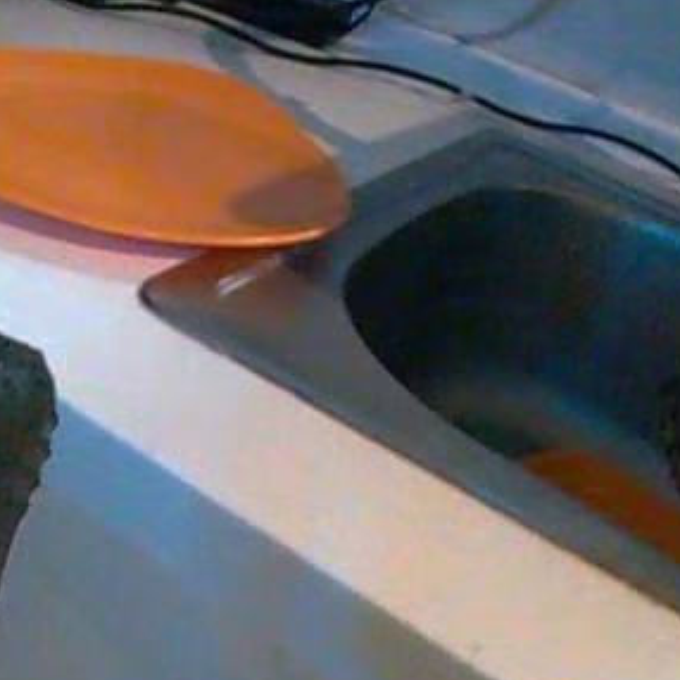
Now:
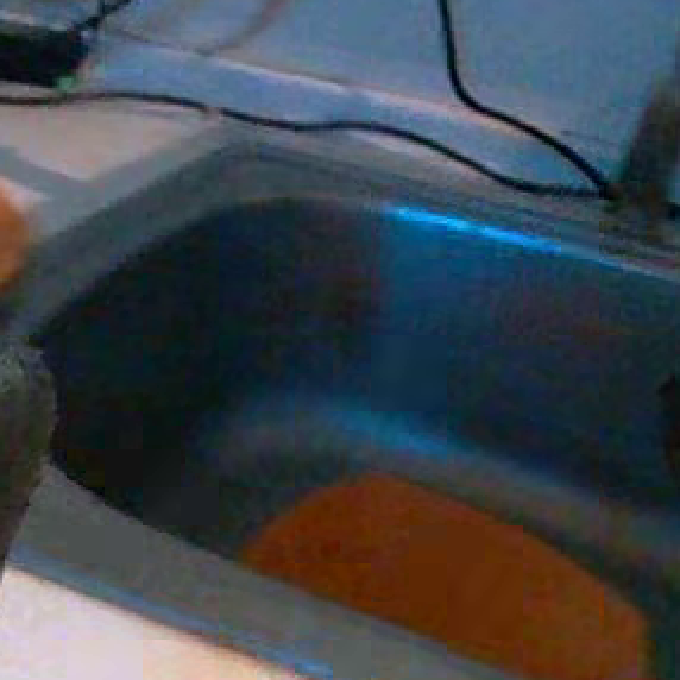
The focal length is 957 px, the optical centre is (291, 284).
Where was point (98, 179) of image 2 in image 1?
[380, 144]
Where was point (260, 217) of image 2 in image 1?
[512, 202]
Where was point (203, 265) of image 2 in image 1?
[459, 235]
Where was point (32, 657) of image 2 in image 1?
[409, 518]
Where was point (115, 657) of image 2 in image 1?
[469, 532]
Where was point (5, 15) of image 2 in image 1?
out of view
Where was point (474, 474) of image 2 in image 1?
[653, 471]
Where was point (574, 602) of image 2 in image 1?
out of view
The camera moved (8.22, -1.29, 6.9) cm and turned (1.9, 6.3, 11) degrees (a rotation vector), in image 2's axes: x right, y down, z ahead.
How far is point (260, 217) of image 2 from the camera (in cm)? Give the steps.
Match in image 1: (512, 202)
Lens distortion: small
Without the rotation = (512, 202) rotated by (-1.9, -6.3, -11) degrees = (387, 205)
Disparity in x = 387 − 260 = 127 px
Pixels from centre = 387 − 291 = 96 px
Depth = (focal length × move right − pixels from centre × move ahead) / disparity = (957 × 8.22 − 96 × 6.9) / 127 = (7866.54 − 662.4) / 127 = 7204.14 / 127 = 56.7 cm
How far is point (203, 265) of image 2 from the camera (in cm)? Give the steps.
Match in image 1: (459, 235)
Lens distortion: small
Without the rotation = (459, 235) rotated by (-1.9, -6.3, -11) degrees = (343, 246)
Disparity in x = 343 − 203 = 140 px
Pixels from centre = 343 − 291 = 52 px
Depth = (focal length × move right − pixels from centre × move ahead) / disparity = (957 × 8.22 − 52 × 6.9) / 140 = (7866.54 − 358.8) / 140 = 7507.74 / 140 = 53.6 cm
